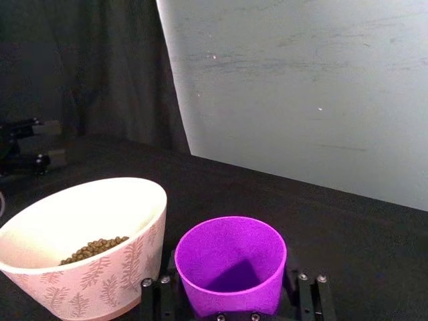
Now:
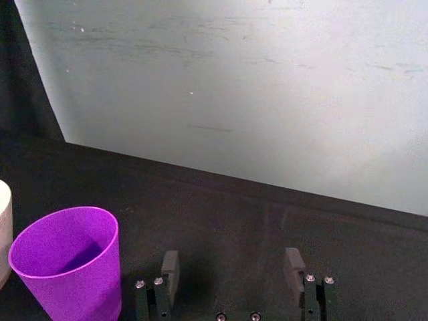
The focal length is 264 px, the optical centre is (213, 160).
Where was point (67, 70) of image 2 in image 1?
[199, 94]
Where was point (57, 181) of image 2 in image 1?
[193, 191]
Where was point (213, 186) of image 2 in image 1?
[362, 211]
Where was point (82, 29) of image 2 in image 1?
[214, 56]
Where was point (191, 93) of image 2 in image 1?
[320, 109]
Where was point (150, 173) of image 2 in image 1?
[283, 190]
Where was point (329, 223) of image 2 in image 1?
out of view
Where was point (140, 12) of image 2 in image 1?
[269, 32]
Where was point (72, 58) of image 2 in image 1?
[204, 83]
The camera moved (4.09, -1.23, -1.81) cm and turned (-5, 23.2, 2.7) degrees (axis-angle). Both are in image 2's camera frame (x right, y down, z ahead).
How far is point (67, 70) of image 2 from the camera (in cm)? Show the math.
Same point in image 1: (199, 94)
Lens distortion: small
Corrected for the turn = (199, 94) rotated by (5, -23.2, -2.7) degrees = (76, 63)
Shift in x = 76 - 67 = 9 px, too small to triangulate
Depth ≈ 78.8 cm
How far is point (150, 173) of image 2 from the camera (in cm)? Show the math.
Same point in image 1: (283, 190)
Lens distortion: small
Corrected for the turn = (283, 190) rotated by (5, -23.2, -2.7) degrees = (175, 165)
Shift in x = 175 - 150 = 25 px
Pixels from centre = 175 - 213 = -38 px
Depth = (focal length × move right - pixels from centre × move ahead) / shift = (264 × 4.09 - (-38) × (-1.81)) / 25 = (1079.76 - 68.78) / 25 = 1010.98 / 25 = 40.4 cm
